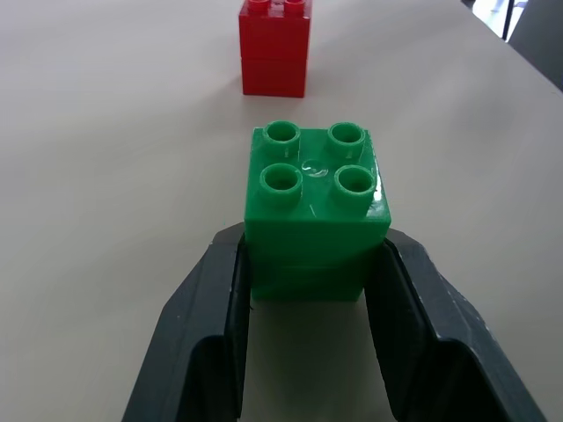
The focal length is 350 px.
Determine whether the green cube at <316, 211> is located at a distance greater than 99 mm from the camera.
no
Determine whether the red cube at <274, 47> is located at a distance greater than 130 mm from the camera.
yes
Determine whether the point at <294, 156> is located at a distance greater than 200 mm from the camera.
no
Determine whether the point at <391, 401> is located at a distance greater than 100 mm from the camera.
no
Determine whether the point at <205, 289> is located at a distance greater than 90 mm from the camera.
no
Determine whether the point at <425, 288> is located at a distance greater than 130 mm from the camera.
no
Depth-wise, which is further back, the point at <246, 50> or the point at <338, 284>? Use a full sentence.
Looking at the point at <246, 50> and the point at <338, 284>, the one further back is the point at <246, 50>.
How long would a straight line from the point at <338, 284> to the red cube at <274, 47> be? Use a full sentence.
The direct distance between the point at <338, 284> and the red cube at <274, 47> works out to 126 mm.
